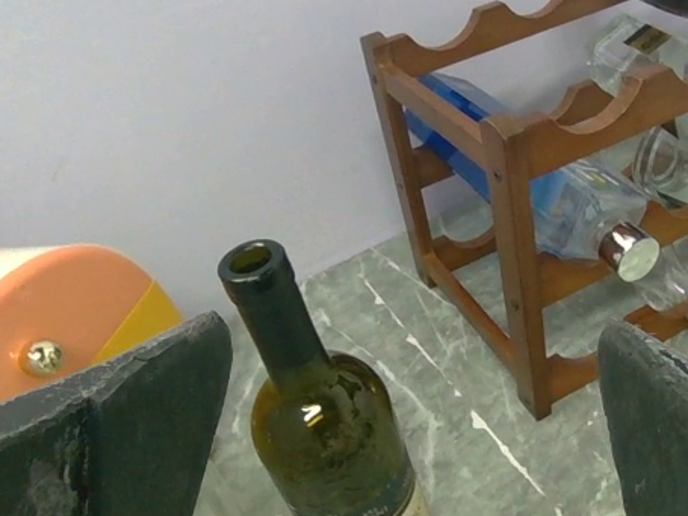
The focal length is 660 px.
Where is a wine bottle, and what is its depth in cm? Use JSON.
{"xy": [330, 447], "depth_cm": 31.6}
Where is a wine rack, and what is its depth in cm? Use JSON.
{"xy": [522, 147], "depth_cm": 38.8}
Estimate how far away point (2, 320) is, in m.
0.365
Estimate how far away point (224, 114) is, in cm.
62.2
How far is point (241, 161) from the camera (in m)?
0.649
